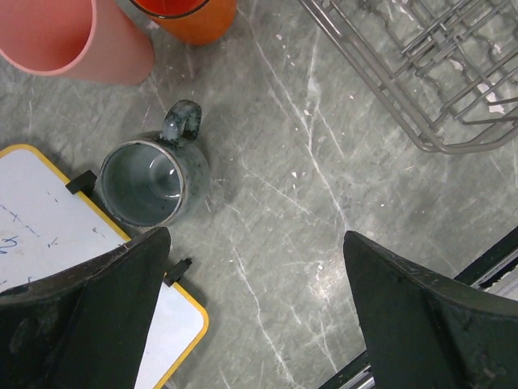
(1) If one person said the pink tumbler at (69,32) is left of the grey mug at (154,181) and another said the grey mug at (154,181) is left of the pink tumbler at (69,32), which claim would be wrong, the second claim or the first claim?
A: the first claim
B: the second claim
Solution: B: the second claim
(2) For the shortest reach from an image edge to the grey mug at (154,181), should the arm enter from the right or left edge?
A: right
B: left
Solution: B: left
